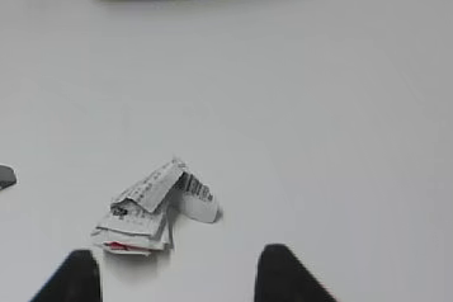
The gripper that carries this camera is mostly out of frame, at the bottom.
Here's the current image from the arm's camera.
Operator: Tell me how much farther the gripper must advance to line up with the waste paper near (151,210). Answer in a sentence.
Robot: The approach depth from the fingertips to the waste paper near (151,210) is about 0.21 metres.
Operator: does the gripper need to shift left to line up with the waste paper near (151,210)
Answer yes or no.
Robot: yes
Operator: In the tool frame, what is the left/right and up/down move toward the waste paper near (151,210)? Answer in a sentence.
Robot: The in-plane displacement from the gripper axis to the waste paper near (151,210) amounts to 0.01 metres left and 0.10 metres down.
